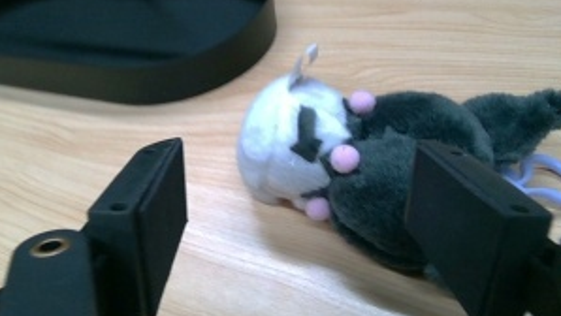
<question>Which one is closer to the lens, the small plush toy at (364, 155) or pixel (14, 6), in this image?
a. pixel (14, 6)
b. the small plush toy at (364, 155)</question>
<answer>b. the small plush toy at (364, 155)</answer>
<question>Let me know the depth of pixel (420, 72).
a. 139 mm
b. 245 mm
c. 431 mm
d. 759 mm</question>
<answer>b. 245 mm</answer>
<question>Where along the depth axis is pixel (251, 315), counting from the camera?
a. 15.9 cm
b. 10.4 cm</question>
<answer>a. 15.9 cm</answer>
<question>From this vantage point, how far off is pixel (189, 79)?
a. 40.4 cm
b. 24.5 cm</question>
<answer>b. 24.5 cm</answer>
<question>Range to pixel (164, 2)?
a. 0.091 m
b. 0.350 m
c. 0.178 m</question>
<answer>b. 0.350 m</answer>
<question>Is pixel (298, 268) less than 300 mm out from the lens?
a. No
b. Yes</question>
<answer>b. Yes</answer>
